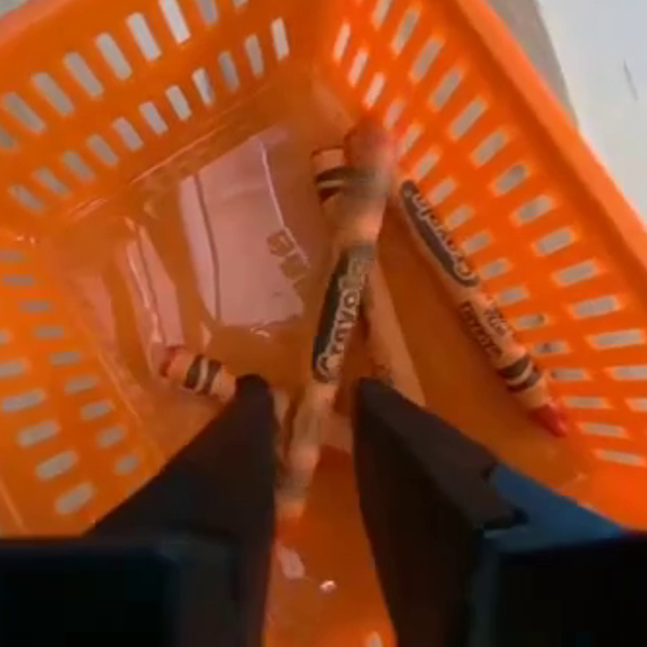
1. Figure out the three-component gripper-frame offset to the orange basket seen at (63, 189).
Left: 0.059 m, up: 0.027 m and forward: 0.054 m.
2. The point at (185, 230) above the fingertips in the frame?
Yes.
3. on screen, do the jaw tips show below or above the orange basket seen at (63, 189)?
Below.
